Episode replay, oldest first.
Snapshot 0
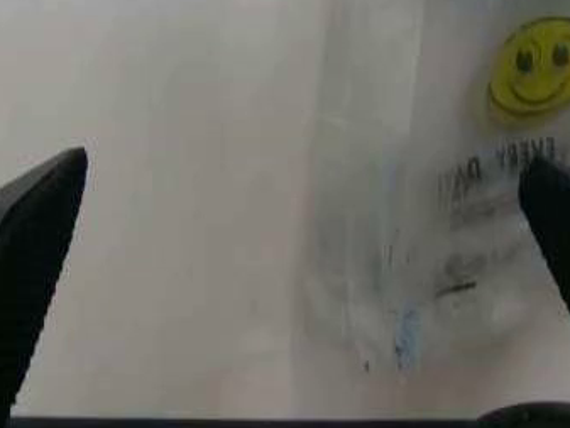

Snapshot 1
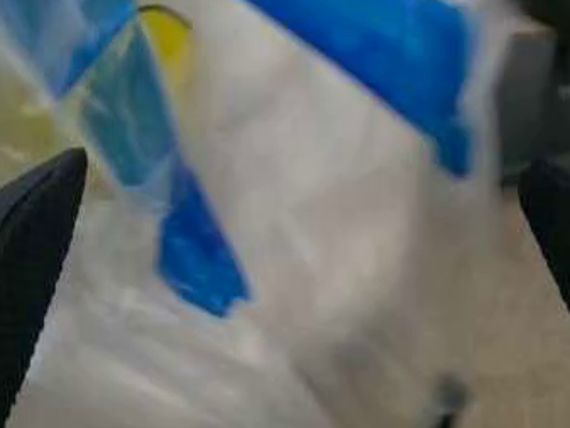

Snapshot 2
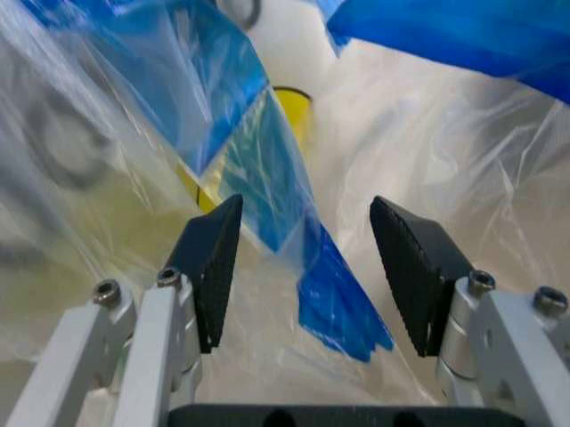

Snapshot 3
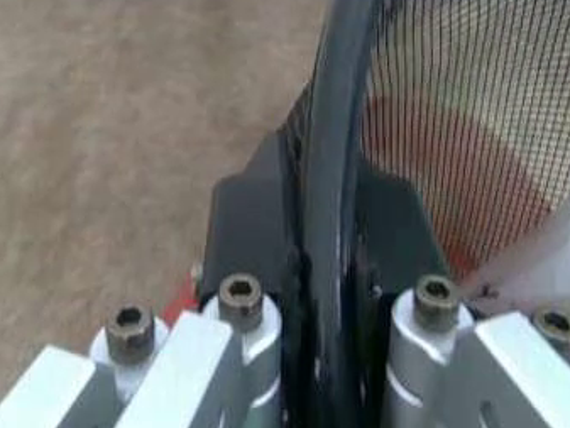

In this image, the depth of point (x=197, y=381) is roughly 7 centimetres.
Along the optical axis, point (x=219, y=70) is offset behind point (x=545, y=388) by 38 centimetres.
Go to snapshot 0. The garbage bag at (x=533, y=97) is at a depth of 47 centimetres.
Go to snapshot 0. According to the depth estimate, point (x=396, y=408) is 62 centimetres from the camera.
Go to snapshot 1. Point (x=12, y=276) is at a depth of 9 centimetres.
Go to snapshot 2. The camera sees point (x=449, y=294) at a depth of 9 centimetres.
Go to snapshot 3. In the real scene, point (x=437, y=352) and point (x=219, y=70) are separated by 38 centimetres, point to point.
